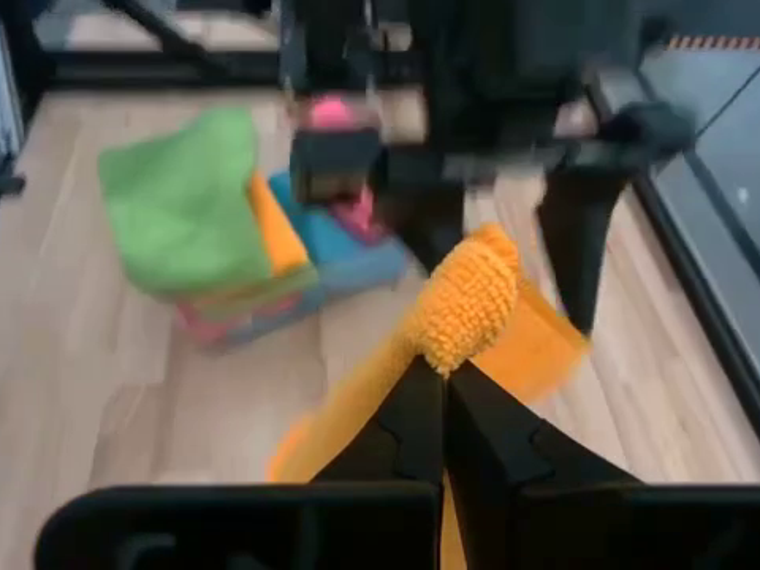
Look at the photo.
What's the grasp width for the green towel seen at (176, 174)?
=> 10.3 cm
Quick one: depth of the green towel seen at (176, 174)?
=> 40.2 cm
